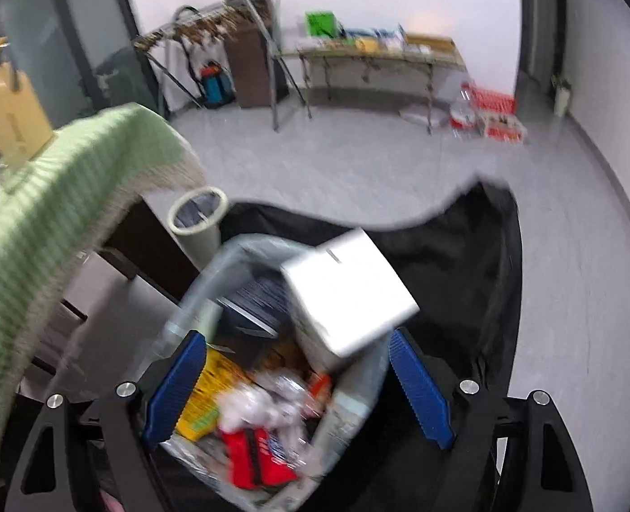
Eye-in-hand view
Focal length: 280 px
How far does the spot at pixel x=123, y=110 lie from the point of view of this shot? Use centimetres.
25.1 cm
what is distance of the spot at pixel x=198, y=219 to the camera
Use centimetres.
93.2 cm
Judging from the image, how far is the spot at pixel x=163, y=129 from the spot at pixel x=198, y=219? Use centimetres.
68.2 cm
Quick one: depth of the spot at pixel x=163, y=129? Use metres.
0.290 m
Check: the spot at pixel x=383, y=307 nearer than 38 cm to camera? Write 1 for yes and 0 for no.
1
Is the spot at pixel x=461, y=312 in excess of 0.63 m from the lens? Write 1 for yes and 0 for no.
0
